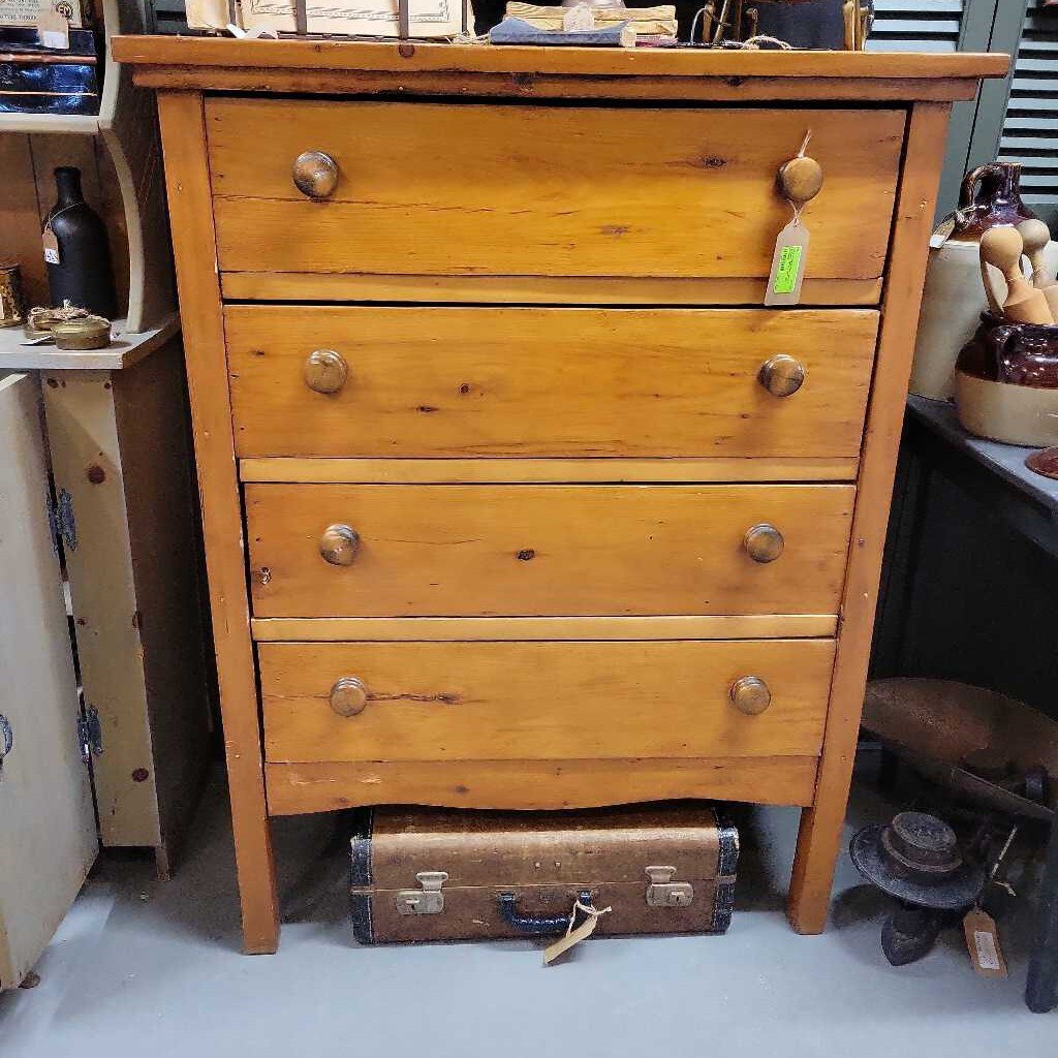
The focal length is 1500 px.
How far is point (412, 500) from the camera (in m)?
1.829
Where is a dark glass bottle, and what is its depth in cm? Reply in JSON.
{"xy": [80, 251], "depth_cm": 207.0}
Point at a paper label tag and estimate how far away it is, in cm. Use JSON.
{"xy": [788, 266], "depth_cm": 174.2}
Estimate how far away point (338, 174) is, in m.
1.698
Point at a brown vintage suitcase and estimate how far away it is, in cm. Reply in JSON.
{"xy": [540, 872], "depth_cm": 201.4}
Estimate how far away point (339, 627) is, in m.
1.879
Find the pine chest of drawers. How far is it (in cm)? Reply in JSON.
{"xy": [539, 419], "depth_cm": 179.9}
